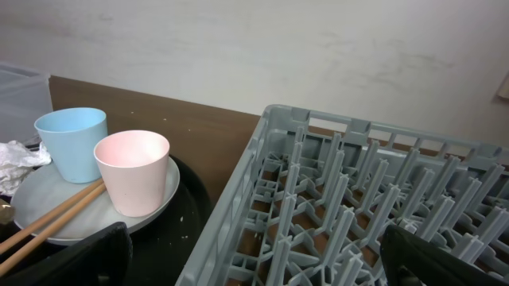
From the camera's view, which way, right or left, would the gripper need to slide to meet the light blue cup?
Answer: Left.
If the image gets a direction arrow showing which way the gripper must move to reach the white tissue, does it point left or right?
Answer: Left.
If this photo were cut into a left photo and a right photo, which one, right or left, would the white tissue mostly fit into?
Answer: Left.
